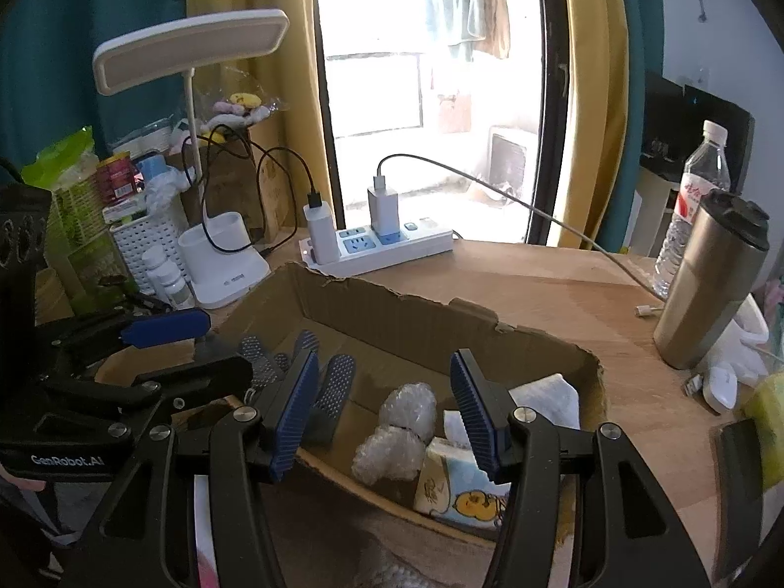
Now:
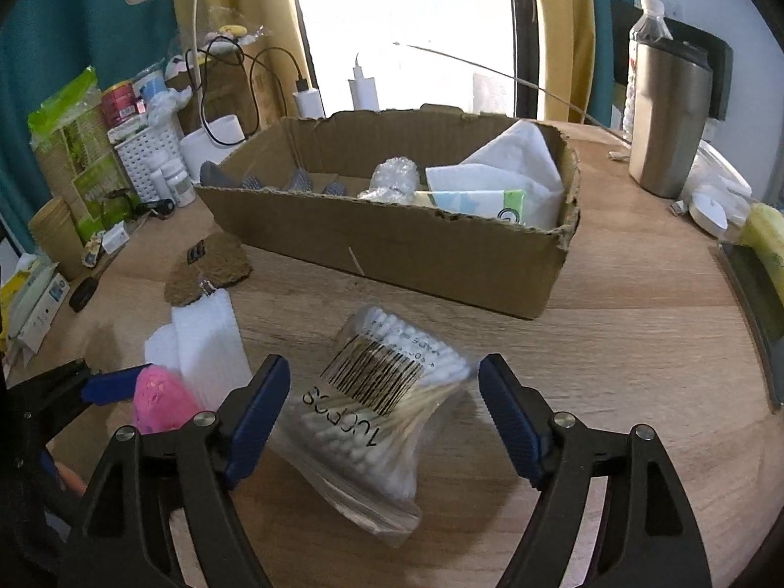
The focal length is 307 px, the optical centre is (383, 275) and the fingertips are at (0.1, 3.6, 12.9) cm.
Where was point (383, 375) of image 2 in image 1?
out of view
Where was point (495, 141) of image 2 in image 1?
[526, 397]
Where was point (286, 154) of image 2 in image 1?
[291, 302]
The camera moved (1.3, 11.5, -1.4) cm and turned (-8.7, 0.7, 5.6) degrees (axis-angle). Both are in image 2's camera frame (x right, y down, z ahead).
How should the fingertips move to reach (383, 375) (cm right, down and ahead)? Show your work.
Match in image 1: out of view, so can't triangulate
Depth ≈ 11.2 cm
Right of the camera ≈ 0.0 cm
Down from the camera ≈ 3.8 cm
Offset = (right, down, depth) − fingertips = (0.0, 3.8, 11.2) − (0.1, 3.6, 12.9) = (-0.1, 0.2, -1.7) cm
Between the fingers? yes
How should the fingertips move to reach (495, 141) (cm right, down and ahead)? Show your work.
Match in image 1: (526, 397)
Lens distortion: too large to triangulate
Depth ≈ 16.4 cm
Right of the camera ≈ 6.8 cm
Down from the camera ≈ -8.1 cm
Offset = (right, down, depth) − fingertips = (6.8, -8.1, 16.4) − (0.1, 3.6, 12.9) = (6.7, -11.7, 3.5) cm
Between the fingers? no
